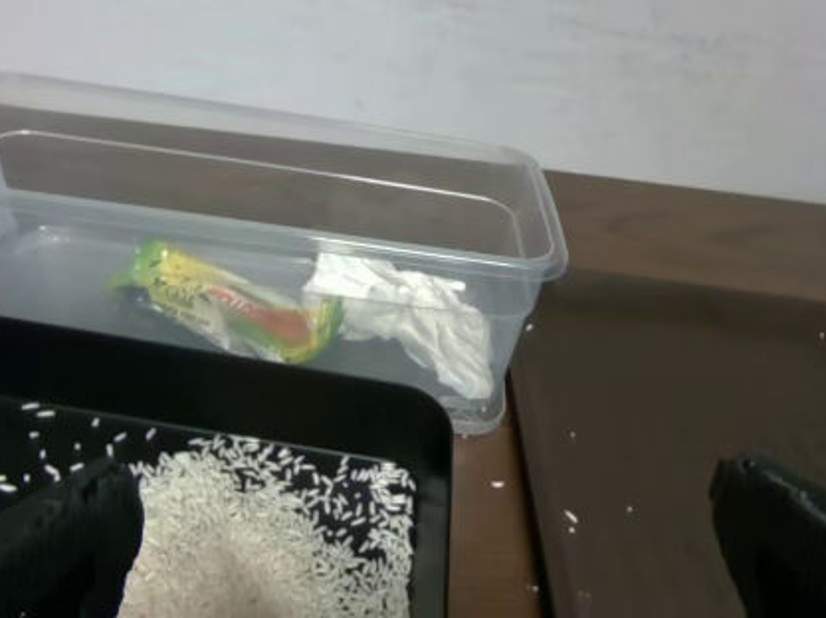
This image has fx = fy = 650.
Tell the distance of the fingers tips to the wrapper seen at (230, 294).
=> Around 211 millimetres
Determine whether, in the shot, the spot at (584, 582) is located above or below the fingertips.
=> Below
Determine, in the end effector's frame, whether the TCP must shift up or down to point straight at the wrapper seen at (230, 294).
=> Down
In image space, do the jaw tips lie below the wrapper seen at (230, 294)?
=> Yes
